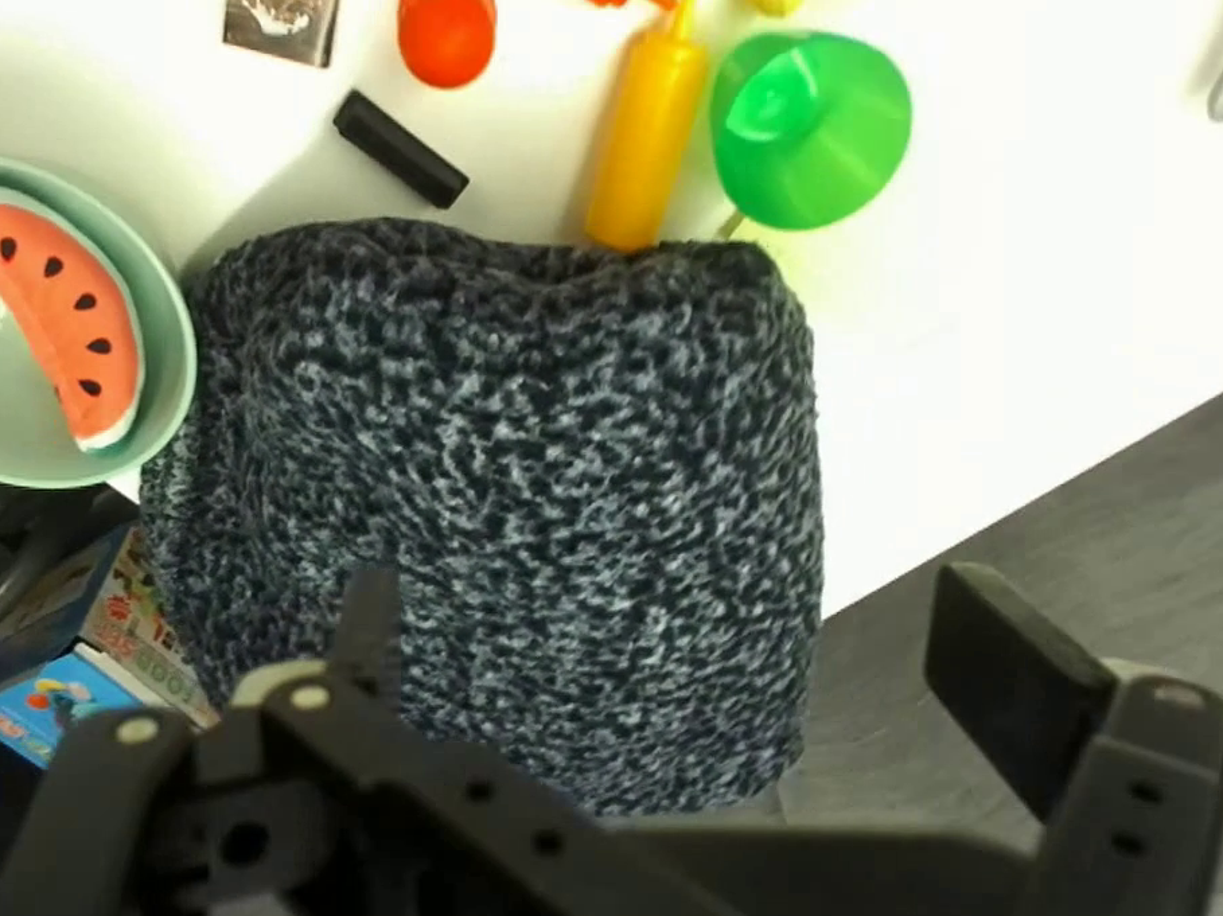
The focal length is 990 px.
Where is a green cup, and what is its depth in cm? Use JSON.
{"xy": [809, 94], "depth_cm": 43.0}
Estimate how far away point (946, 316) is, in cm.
53.1
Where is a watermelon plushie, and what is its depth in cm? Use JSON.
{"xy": [62, 289], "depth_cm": 45.7}
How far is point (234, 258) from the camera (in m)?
0.459
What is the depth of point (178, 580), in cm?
55.9
